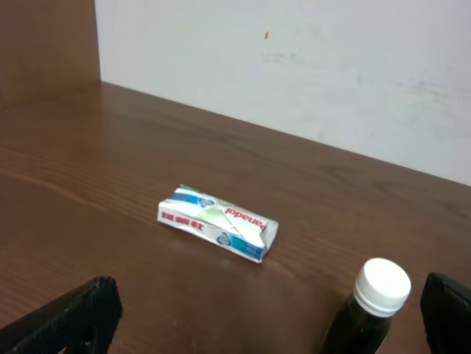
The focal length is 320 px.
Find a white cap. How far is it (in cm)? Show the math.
Location: (382, 284)
Edges: (370, 311), (394, 263)
Span in pixels = √((394 - 370)² + (311 - 263)²) = 54 px
Physical span ≈ 3.3 cm
Depth = focal length · physical span / span in pixels = 320 · 3.3 / 54 = 19.6 cm
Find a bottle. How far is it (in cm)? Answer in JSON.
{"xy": [360, 324], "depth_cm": 19.1}
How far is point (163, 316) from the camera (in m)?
0.263
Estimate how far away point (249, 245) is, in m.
0.318
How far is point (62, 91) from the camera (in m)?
0.606
